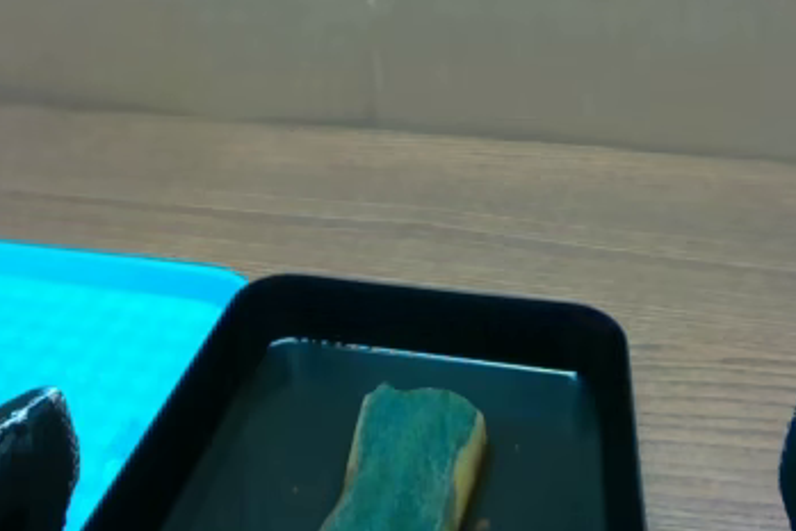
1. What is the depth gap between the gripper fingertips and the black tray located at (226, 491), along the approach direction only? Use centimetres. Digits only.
14.1
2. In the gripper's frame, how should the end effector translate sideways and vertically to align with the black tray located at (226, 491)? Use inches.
3.2 to the left and 6.8 down
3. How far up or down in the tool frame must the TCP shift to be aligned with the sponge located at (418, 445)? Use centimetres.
14.9 down
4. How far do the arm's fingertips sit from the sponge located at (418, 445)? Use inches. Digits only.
8.1
